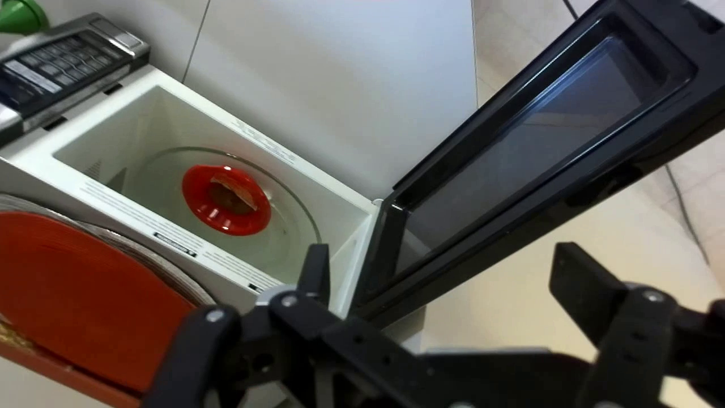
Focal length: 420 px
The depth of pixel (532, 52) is 1263 mm.
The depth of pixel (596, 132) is 367 mm.
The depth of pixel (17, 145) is 469 mm.
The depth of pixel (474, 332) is 540 mm.
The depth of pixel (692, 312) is 117 mm.
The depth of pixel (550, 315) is 658 mm.
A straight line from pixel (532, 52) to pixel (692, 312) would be 1317 mm long.
